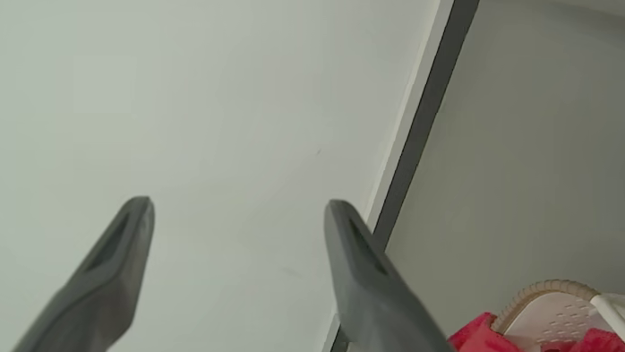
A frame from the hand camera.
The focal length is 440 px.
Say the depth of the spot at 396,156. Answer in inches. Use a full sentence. The spot at 396,156 lies at roughly 32.4 inches from the camera.
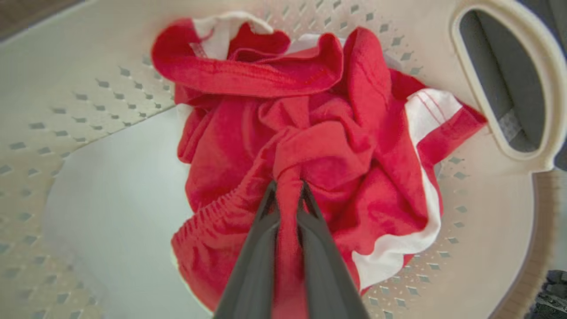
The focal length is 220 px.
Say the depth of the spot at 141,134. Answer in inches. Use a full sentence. The spot at 141,134 lies at roughly 6.6 inches from the camera.
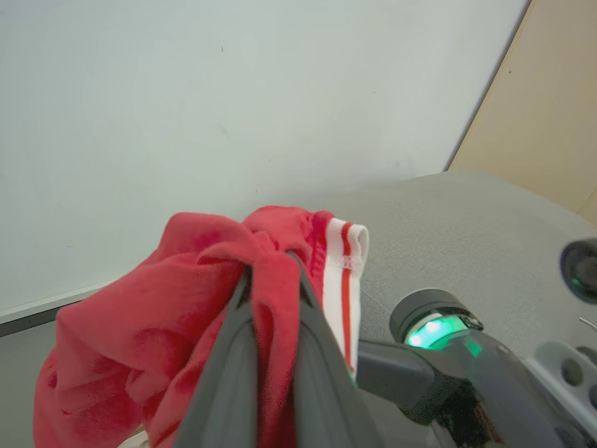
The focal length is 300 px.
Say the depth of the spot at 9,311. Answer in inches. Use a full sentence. The spot at 9,311 lies at roughly 22.2 inches from the camera.
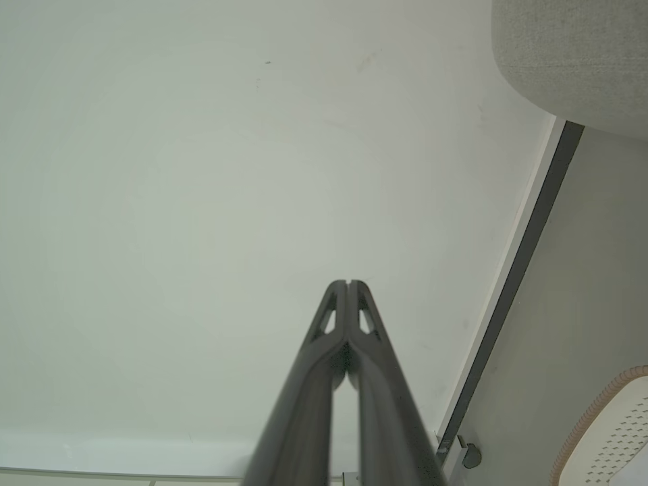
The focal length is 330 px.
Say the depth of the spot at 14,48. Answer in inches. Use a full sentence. The spot at 14,48 lies at roughly 22.2 inches from the camera.
